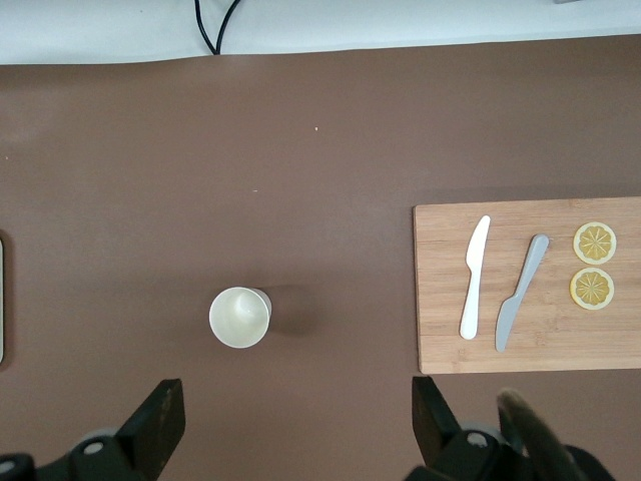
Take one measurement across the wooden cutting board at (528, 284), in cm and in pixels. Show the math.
True span ≈ 23.6 cm
Endpoints: (527, 201), (531, 370)
Span in the image = √((531 − 527)² + (370 − 201)²) = 169 px
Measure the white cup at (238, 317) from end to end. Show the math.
True span ≈ 8.0 cm
Endpoints: (235, 347), (243, 288)
Span in the image = √((243 − 235)² + (347 − 288)²) = 60 px
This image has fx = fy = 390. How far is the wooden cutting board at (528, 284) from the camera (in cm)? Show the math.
Depth = focal length × true span / span in the image = 390 × 23.6 / 169 = 54.5 cm
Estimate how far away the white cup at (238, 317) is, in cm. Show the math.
Depth = focal length × true span / span in the image = 390 × 8.0 / 60 = 52.0 cm
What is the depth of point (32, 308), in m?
0.580
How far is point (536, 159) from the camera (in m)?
0.553
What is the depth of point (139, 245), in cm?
57.5
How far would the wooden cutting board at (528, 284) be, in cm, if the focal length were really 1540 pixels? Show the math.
Depth = focal length × true span / span in the image = 1540 × 23.6 / 169 = 215.1 cm
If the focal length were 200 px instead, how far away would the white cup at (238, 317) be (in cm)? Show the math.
Depth = focal length × true span / span in the image = 200 × 8.0 / 60 = 26.7 cm
